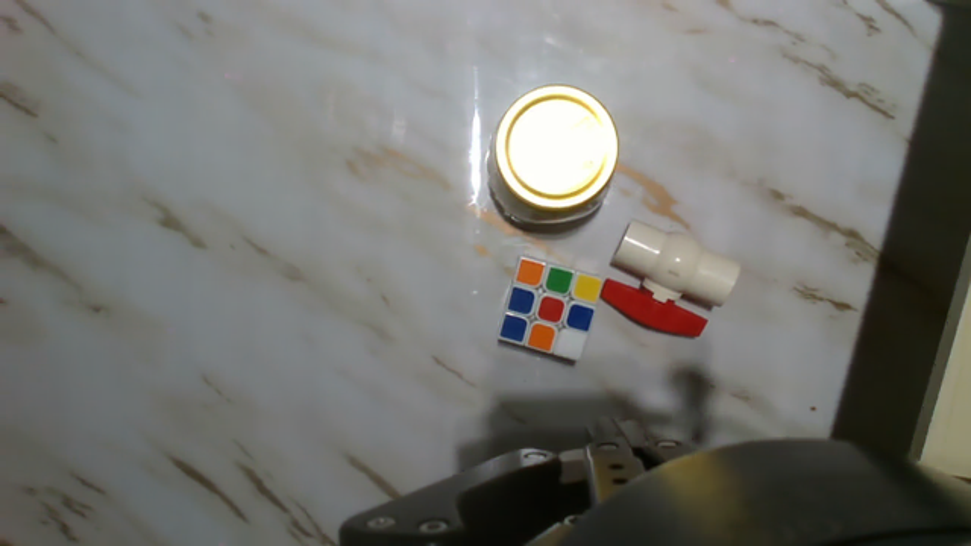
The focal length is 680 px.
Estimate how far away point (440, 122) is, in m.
0.48
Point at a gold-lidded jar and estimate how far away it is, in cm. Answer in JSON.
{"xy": [554, 143], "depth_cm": 39.3}
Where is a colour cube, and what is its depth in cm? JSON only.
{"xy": [554, 293], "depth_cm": 42.8}
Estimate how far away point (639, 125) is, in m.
0.48
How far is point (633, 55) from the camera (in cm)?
47.6
